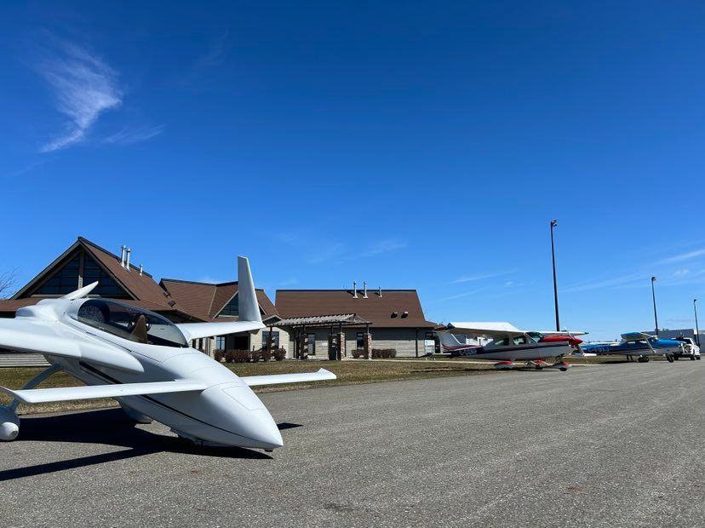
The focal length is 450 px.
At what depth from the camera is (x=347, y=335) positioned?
48.9 meters

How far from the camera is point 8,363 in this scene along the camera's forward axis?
2611cm

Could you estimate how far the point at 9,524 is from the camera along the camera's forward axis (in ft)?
11.6

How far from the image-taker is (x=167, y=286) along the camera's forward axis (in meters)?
37.8

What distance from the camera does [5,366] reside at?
25875 mm

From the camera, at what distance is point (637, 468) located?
4.99 metres

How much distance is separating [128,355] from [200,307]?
102 feet

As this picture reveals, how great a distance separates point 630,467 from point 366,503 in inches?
125

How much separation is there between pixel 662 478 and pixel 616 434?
2352 mm

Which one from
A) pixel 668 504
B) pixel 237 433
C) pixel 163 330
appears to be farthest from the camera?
pixel 163 330

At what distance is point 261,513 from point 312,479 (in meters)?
1.03

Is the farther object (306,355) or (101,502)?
(306,355)

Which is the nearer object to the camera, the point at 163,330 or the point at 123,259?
the point at 163,330

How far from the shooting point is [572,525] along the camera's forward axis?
11.1 ft

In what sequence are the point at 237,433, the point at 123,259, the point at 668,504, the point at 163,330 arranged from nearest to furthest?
1. the point at 668,504
2. the point at 237,433
3. the point at 163,330
4. the point at 123,259

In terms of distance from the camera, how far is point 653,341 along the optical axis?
128 feet

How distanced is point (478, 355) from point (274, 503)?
27943mm

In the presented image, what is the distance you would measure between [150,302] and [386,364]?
15579 mm

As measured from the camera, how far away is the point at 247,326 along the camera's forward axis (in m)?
10.6

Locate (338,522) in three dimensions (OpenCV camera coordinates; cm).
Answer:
(-11, 198, 348)

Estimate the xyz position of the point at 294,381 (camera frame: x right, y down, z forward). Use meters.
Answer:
(-0.95, 1.91, 7.41)

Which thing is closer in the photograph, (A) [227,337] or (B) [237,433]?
(B) [237,433]

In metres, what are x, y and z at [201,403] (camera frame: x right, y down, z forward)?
(-1.89, 1.74, 5.68)
